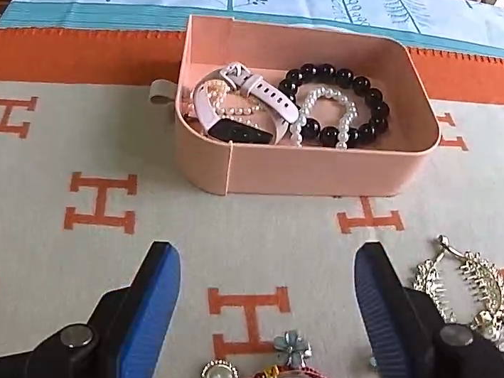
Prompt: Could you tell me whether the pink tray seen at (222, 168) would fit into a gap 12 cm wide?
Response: no

